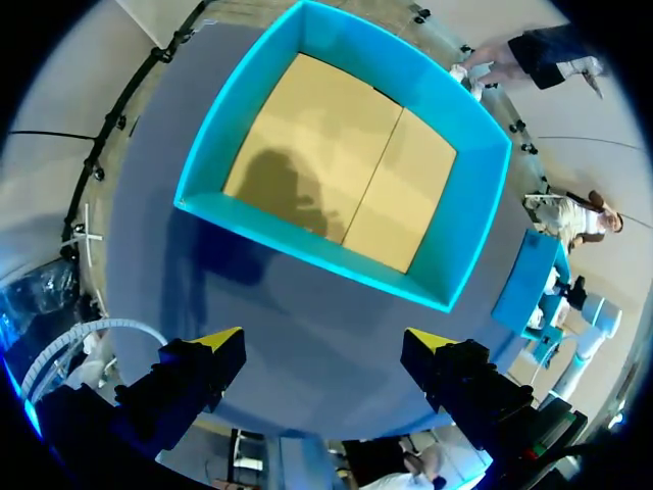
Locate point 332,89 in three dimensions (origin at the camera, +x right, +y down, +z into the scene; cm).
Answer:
(1.2, -26.4, 28.3)

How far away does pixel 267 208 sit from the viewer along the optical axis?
32.3cm

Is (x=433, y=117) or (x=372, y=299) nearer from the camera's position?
(x=433, y=117)

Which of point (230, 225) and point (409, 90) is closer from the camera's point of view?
point (230, 225)

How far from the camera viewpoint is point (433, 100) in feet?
0.797

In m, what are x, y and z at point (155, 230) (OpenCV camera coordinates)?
(-0.300, -0.035, 0.296)

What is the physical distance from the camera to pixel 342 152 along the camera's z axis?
318 mm

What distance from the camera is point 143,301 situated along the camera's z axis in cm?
32.2

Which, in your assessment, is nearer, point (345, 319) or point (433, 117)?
point (433, 117)

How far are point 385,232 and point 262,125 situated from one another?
0.892ft

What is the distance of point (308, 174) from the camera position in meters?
0.319

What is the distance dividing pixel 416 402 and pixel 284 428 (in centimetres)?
45.2

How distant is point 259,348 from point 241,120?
402mm

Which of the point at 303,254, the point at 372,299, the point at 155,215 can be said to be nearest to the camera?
the point at 303,254

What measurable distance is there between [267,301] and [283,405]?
1.077ft

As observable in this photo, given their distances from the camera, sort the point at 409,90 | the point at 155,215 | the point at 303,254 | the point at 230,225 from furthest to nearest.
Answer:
the point at 155,215 > the point at 409,90 > the point at 303,254 > the point at 230,225

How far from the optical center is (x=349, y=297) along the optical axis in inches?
15.43

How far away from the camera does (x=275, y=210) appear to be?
12.87 inches

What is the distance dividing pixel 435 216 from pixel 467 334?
0.407 meters

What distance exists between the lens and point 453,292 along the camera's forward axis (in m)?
0.269

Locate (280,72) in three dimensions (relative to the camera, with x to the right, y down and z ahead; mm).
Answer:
(-70, -278, 249)

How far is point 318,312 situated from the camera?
0.390 m

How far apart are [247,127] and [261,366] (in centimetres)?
45.7
